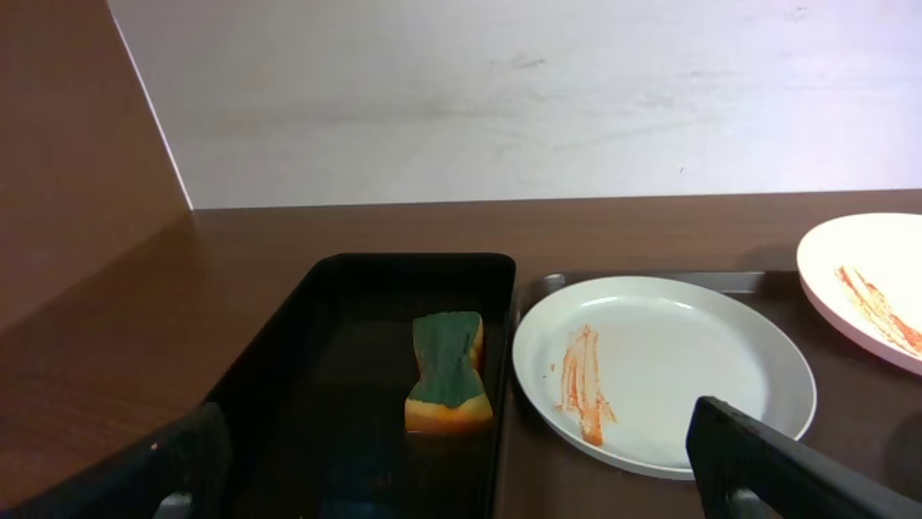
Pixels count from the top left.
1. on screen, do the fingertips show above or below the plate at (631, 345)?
below
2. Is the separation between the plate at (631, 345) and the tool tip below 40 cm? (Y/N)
Y
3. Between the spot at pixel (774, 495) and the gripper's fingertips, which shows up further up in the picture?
the gripper's fingertips
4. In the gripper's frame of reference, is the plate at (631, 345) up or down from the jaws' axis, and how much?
14.1 cm down
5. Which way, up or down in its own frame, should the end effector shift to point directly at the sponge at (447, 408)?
down
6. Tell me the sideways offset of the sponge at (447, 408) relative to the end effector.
0.9 cm left
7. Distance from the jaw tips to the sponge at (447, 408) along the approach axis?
approx. 14.8 cm
